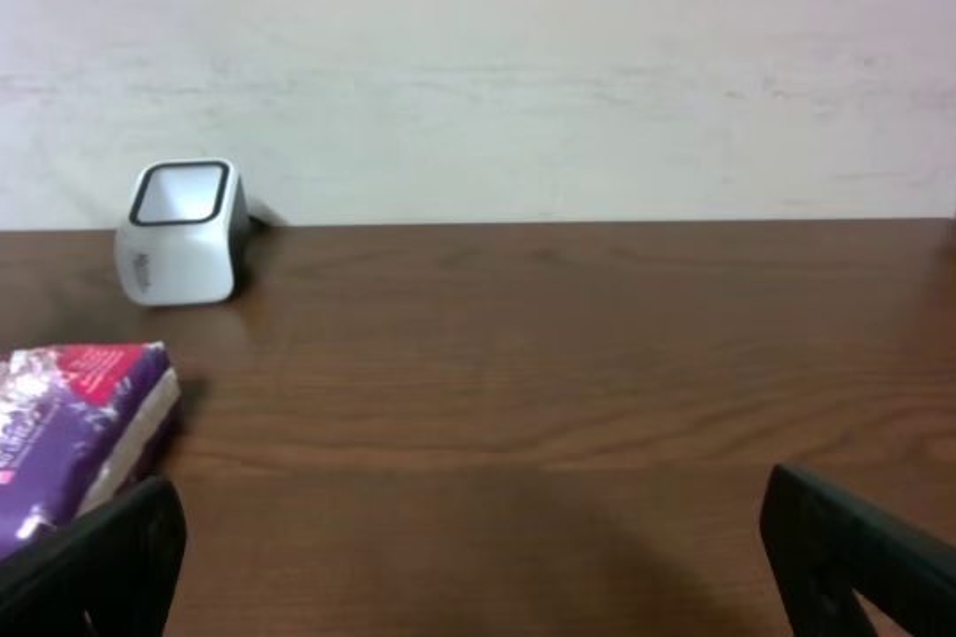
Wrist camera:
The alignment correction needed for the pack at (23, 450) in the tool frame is 19.6 cm left and 8.8 cm down.
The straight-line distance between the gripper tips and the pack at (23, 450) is 25.2 cm.
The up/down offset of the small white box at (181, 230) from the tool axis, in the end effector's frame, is 5.4 cm down.
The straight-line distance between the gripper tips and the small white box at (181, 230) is 43.0 cm.
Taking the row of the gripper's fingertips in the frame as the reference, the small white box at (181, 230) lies above it.
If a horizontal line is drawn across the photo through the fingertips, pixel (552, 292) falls above it.
